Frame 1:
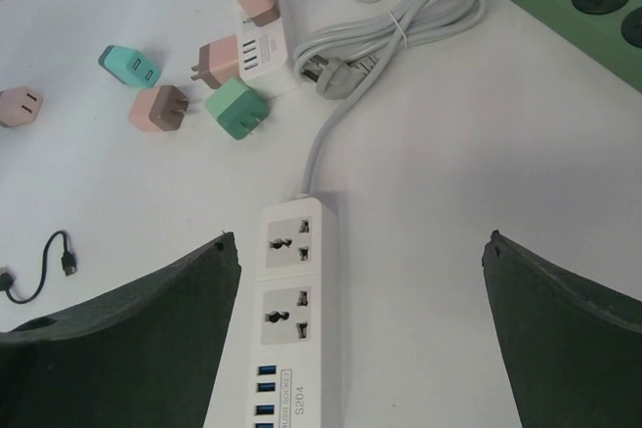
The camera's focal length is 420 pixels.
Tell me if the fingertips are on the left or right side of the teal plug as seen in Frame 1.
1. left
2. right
2.
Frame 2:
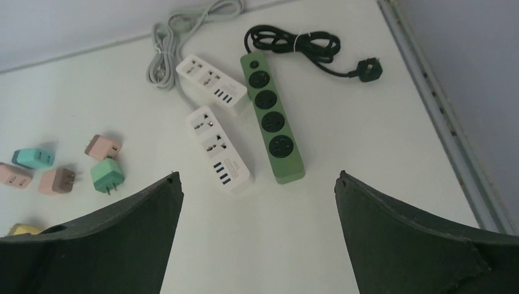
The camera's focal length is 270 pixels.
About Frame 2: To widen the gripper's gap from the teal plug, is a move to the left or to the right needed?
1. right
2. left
1.
